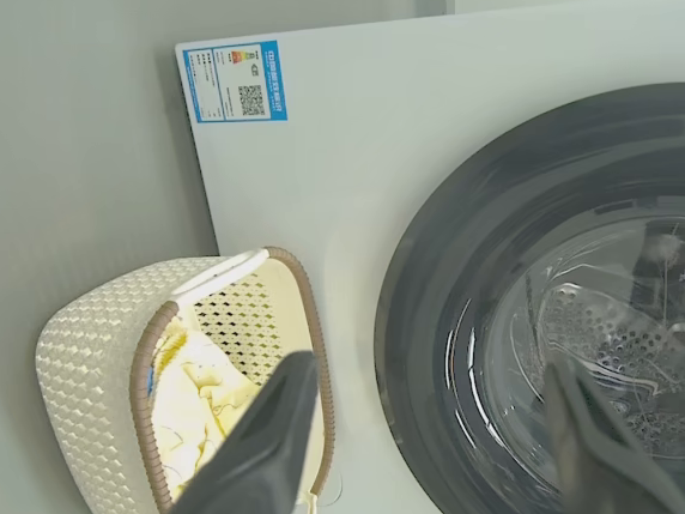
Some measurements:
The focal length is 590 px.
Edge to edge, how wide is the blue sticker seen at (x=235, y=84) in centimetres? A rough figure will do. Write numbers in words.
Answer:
Six centimetres
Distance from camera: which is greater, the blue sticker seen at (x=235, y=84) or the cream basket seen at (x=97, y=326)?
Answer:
The blue sticker
